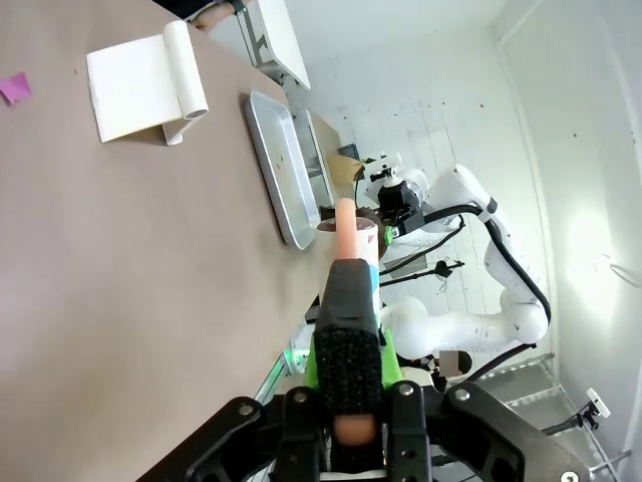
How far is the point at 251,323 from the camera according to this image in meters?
0.528

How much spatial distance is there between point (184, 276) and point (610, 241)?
2858 millimetres

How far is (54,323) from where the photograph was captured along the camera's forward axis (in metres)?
0.210

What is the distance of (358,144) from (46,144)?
3883 mm

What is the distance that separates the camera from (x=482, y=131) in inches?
137.96

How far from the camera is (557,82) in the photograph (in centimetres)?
230.7

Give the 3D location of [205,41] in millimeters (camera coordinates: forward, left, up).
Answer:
(554, 225, 399)

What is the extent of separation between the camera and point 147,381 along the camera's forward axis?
0.294 m

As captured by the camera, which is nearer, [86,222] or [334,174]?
[86,222]

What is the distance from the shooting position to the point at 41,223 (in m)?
0.213

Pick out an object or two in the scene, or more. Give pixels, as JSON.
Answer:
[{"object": "handle", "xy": [346, 215]}]

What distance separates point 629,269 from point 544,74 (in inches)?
70.36

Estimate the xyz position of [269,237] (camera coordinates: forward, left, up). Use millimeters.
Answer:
(679, 112, 43)

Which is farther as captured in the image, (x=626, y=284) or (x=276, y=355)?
(x=626, y=284)

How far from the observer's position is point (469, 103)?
137.09 inches

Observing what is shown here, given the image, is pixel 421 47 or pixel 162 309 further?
pixel 421 47

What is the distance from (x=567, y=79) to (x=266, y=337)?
2.917m

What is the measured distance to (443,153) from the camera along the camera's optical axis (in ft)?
12.056
